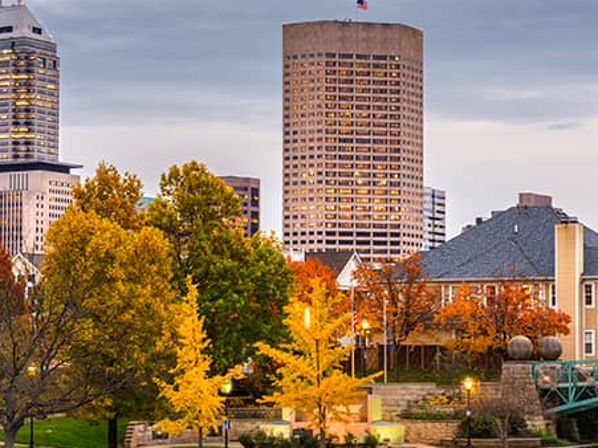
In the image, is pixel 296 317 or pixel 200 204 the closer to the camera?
pixel 296 317

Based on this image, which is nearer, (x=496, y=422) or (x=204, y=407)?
(x=204, y=407)

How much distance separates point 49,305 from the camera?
58.2m

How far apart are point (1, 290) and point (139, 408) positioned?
970 cm

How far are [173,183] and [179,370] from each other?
2145 centimetres

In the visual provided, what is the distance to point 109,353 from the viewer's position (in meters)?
59.2

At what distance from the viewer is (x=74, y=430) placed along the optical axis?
3057 inches

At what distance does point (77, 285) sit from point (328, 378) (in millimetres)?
10863

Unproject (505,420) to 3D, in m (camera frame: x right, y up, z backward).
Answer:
(10.24, -9.75, -73.72)

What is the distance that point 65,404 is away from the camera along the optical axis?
55.6 metres

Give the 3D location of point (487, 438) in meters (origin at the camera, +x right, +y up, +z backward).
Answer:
(9.75, -11.10, -77.12)

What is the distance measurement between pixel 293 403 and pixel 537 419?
23.7m

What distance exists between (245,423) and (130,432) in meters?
6.49

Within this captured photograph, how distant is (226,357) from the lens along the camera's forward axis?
76813 millimetres

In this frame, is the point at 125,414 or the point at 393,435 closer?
the point at 125,414

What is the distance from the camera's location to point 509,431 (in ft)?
255

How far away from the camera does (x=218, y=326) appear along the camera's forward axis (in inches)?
3032

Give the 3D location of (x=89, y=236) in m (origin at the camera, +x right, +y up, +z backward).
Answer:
(-8.81, -0.53, -62.28)

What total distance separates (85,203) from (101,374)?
51.3ft

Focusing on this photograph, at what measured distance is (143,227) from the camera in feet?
224

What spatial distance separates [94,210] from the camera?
7159 cm
